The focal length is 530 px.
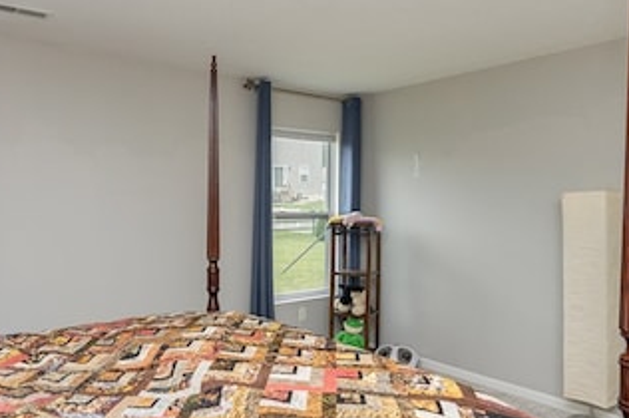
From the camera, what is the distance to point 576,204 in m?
3.52

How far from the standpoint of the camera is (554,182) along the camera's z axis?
3.92 meters

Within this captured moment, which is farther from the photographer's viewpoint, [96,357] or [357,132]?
[357,132]

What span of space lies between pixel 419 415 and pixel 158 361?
34.8 inches

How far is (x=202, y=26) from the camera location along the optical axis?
3117 millimetres

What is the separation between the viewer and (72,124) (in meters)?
3.52

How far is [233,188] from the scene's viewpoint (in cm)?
440

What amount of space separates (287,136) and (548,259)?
7.77 ft

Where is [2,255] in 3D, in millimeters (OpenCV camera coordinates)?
(-2014, 300, 3224)

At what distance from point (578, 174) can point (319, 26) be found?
2.04 meters

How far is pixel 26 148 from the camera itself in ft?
10.9

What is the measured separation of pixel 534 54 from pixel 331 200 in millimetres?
2220

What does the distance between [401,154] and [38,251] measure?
10.3ft

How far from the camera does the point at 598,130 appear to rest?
3.69 meters

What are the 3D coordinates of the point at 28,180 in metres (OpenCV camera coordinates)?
(-1.90, -0.19, 3.34)

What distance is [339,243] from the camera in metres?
4.98

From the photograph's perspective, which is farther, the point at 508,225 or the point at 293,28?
the point at 508,225

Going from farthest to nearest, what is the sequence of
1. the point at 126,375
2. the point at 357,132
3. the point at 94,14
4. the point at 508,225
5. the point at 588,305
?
1. the point at 357,132
2. the point at 508,225
3. the point at 588,305
4. the point at 94,14
5. the point at 126,375

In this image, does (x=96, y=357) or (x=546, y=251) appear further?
(x=546, y=251)

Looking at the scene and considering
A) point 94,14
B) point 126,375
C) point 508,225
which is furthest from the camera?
point 508,225

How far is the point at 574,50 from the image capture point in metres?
3.80

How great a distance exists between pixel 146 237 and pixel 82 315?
712mm

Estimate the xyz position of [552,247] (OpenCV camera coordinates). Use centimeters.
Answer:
(165, 27, 393)
